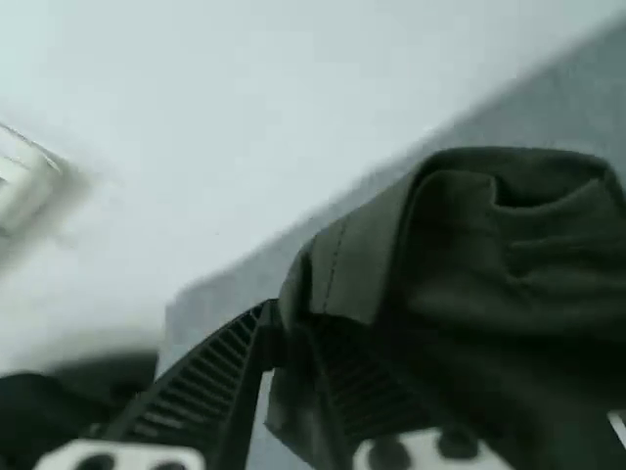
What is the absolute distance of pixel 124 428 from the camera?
3.19 inches

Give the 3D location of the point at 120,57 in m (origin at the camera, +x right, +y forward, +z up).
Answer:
(-0.172, 0.402, 0.161)

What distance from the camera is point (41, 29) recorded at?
381 millimetres

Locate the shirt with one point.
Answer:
(469, 273)

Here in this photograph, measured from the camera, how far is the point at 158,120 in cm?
45.0

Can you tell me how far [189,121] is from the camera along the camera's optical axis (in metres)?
0.456

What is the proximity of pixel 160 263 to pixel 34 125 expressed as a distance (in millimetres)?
241

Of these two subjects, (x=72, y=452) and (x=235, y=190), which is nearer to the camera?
(x=72, y=452)

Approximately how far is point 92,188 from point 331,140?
0.902ft

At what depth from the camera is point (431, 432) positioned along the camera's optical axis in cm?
7.9

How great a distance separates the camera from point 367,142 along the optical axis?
0.497 m

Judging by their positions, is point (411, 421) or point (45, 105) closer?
point (411, 421)

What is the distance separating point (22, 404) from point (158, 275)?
26.5 cm

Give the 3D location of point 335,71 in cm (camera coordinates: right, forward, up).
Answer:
(2.3, 43.4, 16.0)

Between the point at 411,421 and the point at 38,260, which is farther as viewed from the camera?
the point at 38,260

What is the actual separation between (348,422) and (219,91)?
406 millimetres

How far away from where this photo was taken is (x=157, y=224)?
0.560 meters

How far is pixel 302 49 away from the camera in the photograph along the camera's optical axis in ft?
1.363
